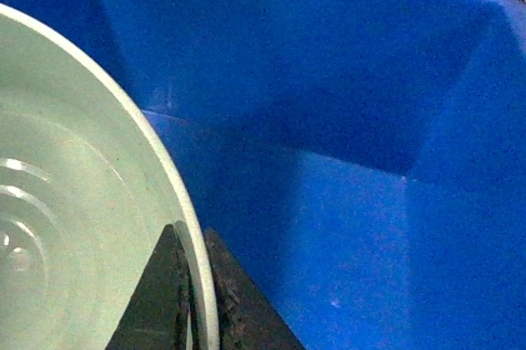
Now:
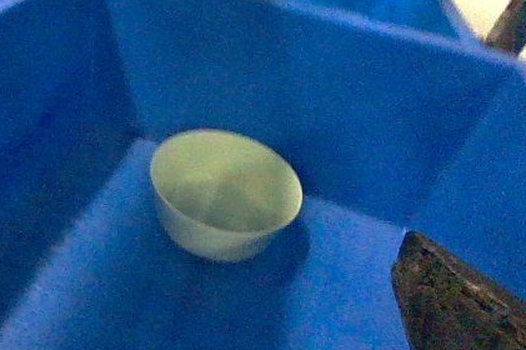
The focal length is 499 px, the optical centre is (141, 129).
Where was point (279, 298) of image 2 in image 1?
[277, 249]
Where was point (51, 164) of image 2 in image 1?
hidden
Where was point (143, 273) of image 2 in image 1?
hidden
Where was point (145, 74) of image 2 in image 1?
[138, 45]
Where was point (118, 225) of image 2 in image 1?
hidden
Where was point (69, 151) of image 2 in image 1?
hidden
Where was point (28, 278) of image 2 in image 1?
hidden
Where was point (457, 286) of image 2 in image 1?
on the gripper
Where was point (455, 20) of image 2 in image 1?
out of view
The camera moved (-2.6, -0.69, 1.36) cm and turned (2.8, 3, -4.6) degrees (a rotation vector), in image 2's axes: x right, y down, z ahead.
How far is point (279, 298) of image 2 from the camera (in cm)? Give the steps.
Match in image 1: (277, 249)
Lens distortion: small
Without the rotation = (277, 249) rotated by (-2.8, -3, 4.6) degrees = (240, 283)
Disparity in x = 240 - 279 = -39 px
Pixels from centre = 240 - 141 = 99 px
Depth = (focal length * move right - pixels from centre * move ahead) / disparity = (499 * (-2.6) - 99 * 1.36) / (-39) = (-1297.4 - 134.64) / (-39) = -1432.04 / (-39) = 36.7 cm
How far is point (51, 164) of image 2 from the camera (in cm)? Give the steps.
Match in image 1: hidden, so can't triangulate
Estimated depth ~ 43.6 cm
